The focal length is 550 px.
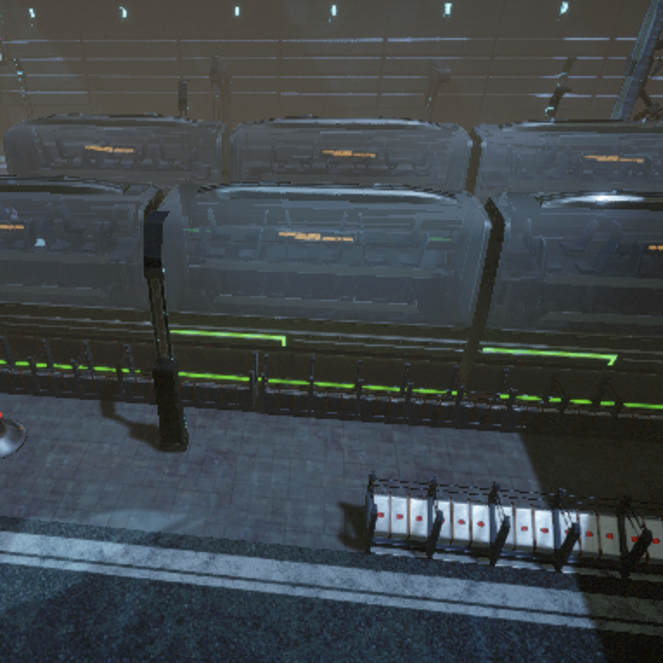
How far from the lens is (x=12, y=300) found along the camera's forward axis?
14.3 metres

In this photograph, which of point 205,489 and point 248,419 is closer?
point 205,489

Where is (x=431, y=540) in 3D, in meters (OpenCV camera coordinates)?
(1.85, 4.06, 10.93)

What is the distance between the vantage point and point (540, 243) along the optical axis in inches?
568

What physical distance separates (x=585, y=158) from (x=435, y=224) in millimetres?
4854

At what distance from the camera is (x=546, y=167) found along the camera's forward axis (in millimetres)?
21136

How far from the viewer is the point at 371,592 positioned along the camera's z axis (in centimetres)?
1047

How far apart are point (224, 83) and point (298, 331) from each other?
77.4 ft

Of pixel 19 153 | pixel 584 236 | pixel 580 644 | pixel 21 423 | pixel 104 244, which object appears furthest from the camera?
pixel 19 153

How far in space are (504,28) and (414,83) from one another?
5196 millimetres

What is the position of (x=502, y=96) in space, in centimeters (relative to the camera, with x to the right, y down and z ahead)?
(954, -1354, 3480)

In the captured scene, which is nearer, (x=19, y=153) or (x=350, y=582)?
(x=350, y=582)

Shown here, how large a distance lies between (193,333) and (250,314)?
1710 millimetres

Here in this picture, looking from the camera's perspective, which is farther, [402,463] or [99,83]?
[99,83]

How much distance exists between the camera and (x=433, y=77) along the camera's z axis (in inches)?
1273

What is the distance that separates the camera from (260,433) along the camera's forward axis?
1377cm

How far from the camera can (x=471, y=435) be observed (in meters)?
14.4

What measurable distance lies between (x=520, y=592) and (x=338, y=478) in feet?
13.6

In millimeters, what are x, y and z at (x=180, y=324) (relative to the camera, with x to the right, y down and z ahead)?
(-4154, -176, 14654)

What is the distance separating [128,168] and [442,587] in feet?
55.1

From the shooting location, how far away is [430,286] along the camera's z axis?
16998mm

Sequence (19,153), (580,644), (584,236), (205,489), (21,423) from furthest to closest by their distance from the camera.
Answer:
1. (19,153)
2. (584,236)
3. (21,423)
4. (205,489)
5. (580,644)

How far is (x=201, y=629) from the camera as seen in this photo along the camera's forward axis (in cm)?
944
